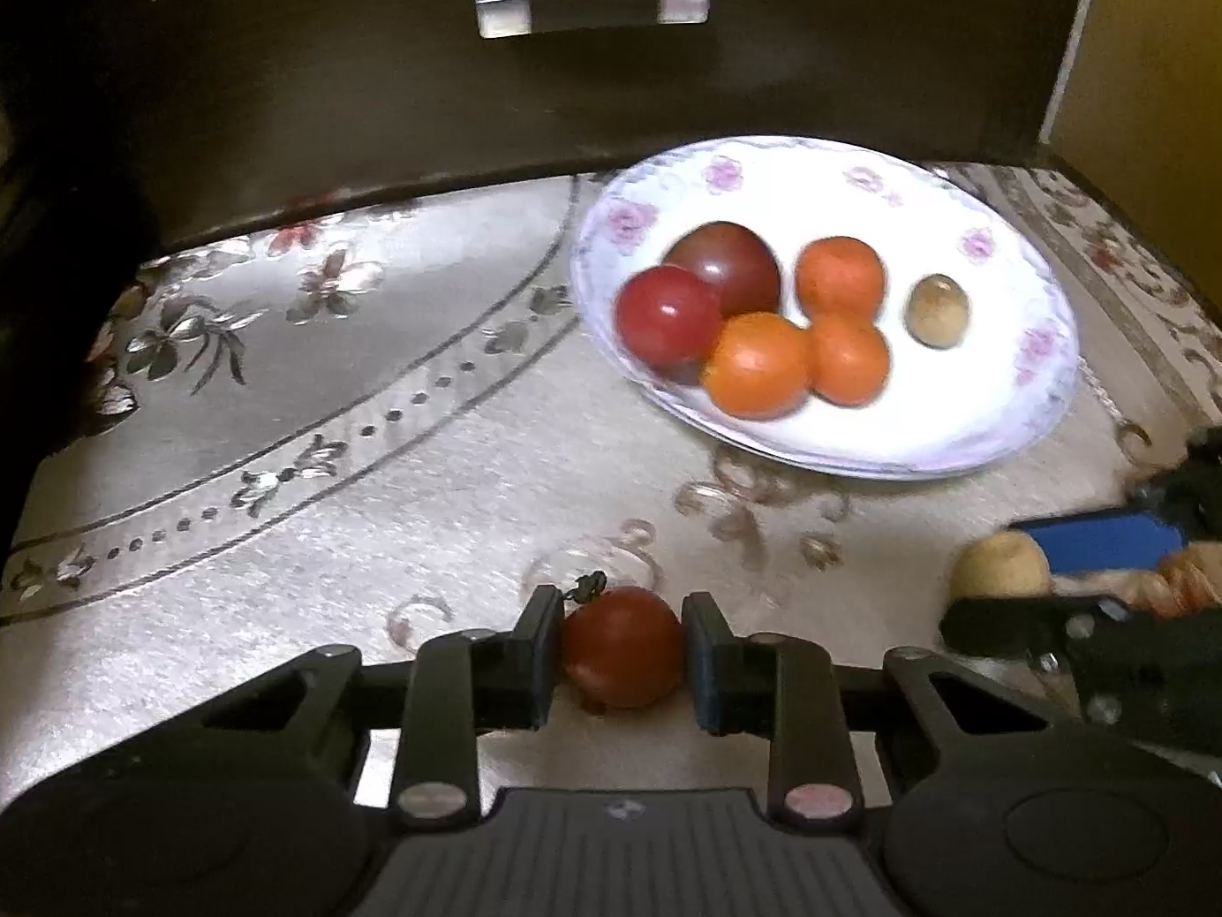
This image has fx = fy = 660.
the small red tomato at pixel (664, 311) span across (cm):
2.9
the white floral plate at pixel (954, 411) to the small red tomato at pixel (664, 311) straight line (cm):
10.7
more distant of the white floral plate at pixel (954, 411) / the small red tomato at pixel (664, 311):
white floral plate
